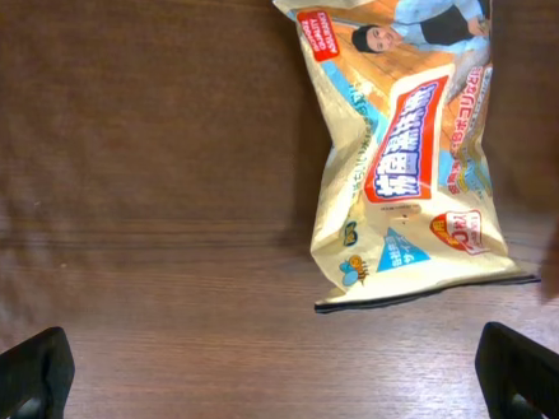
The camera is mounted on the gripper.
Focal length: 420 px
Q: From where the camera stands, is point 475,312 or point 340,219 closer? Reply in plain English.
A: Point 340,219 is closest.
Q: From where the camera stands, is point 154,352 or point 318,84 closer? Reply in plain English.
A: Point 318,84 is closest.
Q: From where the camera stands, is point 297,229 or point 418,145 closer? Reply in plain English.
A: Point 418,145 is closest.
